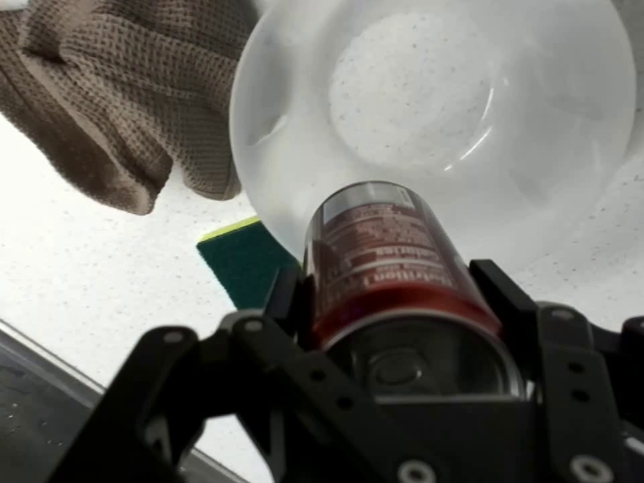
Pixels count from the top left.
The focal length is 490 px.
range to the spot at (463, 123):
0.327 meters
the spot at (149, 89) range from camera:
0.267 meters
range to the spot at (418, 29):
0.301 meters
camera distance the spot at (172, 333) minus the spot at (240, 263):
-0.271 meters
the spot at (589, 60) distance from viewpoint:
0.260 meters
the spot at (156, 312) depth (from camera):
0.444 meters
